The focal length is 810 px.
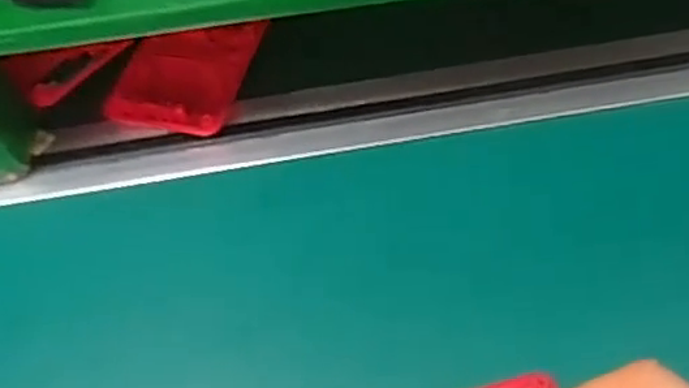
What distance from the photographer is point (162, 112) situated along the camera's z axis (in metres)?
0.411

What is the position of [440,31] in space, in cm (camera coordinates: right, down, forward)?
(6.8, -11.1, 55.7)

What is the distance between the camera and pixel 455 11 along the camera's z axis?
0.555m

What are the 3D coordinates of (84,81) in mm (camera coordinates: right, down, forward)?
(-126, -56, 424)

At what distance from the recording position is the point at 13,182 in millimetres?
421

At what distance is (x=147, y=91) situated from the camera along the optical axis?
1.409 feet

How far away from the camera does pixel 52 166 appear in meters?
0.422

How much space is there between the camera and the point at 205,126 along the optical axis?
40.8 centimetres

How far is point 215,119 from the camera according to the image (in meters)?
0.409

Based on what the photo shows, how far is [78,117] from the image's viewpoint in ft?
1.424

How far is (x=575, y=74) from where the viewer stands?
428 millimetres
